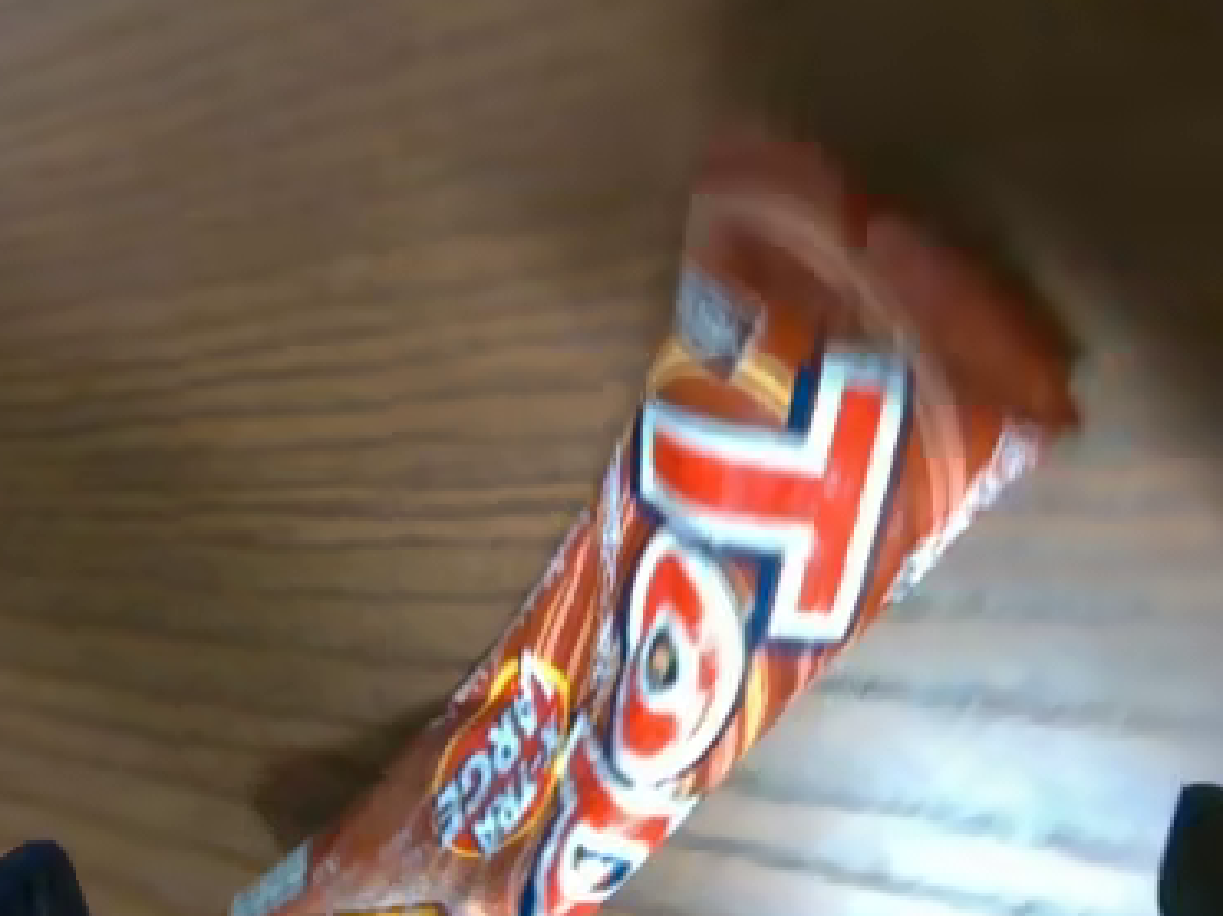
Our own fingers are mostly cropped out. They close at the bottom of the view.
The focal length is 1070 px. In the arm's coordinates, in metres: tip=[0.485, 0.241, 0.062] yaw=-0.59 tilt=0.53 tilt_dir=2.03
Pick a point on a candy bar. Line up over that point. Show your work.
Candy bar: at (670, 690)
Going straight down, the gripper lands at: (742, 759)
Error right in the picture ≈ -0.008 m
Error up in the picture ≈ 0.009 m
Picture right, in the arm's axes = (cos(yaw), sin(yaw)) = (cos(-0.59), sin(-0.59)) = (0.831, -0.556)
Picture up, in the arm's axes = (-sin(yaw), cos(yaw)) = (0.556, 0.831)
Move = error right × picture right + error up × picture up = -0.008 × (0.831, -0.556) + 0.009 × (0.556, 0.831) = (-0.002, 0.012) m
Goal = tip + move = (0.485, 0.241) + (-0.002, 0.012) = (0.483, 0.253) m
Length of the move = √((-0.002)² + 0.012²) = 0.012 m
Lined up to begin with (within 0.02 m)? 0.012 < 0.02, so yes
